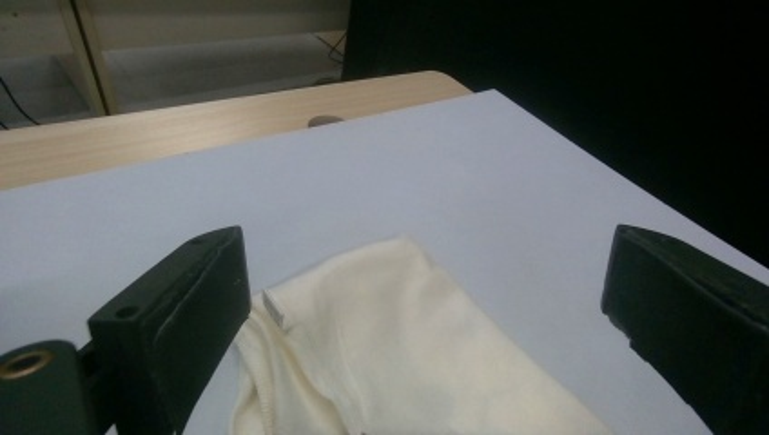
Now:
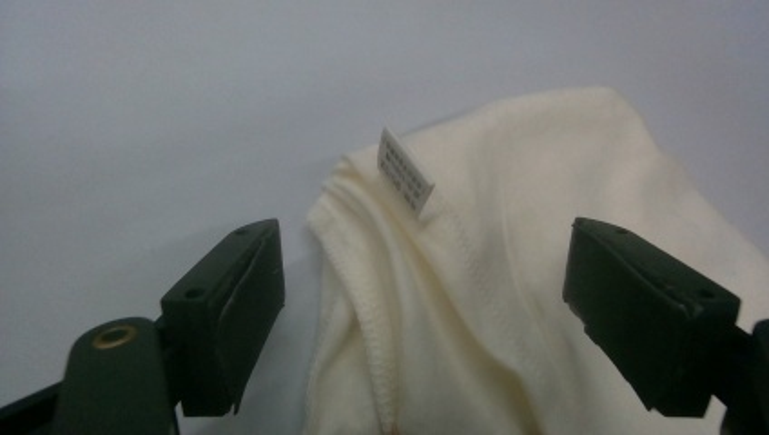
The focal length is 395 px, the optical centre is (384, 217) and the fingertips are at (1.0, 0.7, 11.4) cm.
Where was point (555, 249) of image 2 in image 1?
[366, 335]
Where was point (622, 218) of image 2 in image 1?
[409, 313]
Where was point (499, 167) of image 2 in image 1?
[334, 294]
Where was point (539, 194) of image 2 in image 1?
[359, 306]
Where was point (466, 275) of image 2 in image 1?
[310, 355]
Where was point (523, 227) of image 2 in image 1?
[348, 326]
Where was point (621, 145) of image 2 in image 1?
[408, 271]
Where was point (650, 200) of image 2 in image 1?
[426, 300]
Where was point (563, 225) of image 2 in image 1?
[370, 322]
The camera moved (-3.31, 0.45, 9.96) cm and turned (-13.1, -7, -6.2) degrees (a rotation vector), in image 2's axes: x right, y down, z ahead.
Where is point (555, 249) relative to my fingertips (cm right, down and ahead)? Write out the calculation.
Match in image 1: (366, 335)
Lens distortion: small
Without the rotation = (366, 335) rotated by (13.1, 7, 6.2) degrees = (407, 242)
Disparity in x = 407 - 555 = -148 px
Pixels from centre = 407 - 384 = 23 px
Depth = (focal length * move right - pixels from centre * move ahead) / disparity = (395 * (-3.31) - 23 * 9.96) / (-148) = (-1307.45 - 229.08) / (-148) = -1536.53 / (-148) = 10.4 cm
Right of the camera = (x - centre x) * depth / focal length = (555 - 384) * 10.4 / 395 = 4.5 cm
Down from the camera = (y - centre y) * depth / focal length = (249 - 217) * 10.4 / 395 = 0.8 cm
Offset = (right, down, depth) - fingertips = (4.5, 0.8, 10.4) - (1.0, 0.7, 11.4) = (3.5, 0.1, -1.0) cm
Between the fingers? maybe
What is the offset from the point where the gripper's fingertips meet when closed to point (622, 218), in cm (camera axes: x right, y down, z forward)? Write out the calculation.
Match in image 1: (409, 313)
Lens distortion: small
Without the rotation = (409, 313) rotated by (13.1, 7, 6.2) degrees = (451, 226)
Disparity in x = 451 - 622 = -171 px
Pixels from centre = 451 - 384 = 67 px
Depth = (focal length * move right - pixels from centre * move ahead) / disparity = (395 * (-3.31) - 67 * 9.96) / (-171) = (-1307.45 - 667.32) / (-171) = -1974.77 / (-171) = 11.5 cm
Right of the camera = (x - centre x) * depth / focal length = (622 - 384) * 11.5 / 395 = 6.9 cm
Down from the camera = (y - centre y) * depth / focal length = (218 - 217) * 11.5 / 395 = 0.0 cm
Offset = (right, down, depth) - fingertips = (6.9, 0.0, 11.5) - (1.0, 0.7, 11.4) = (5.9, -0.7, 0.1) cm
Between the fingers? no
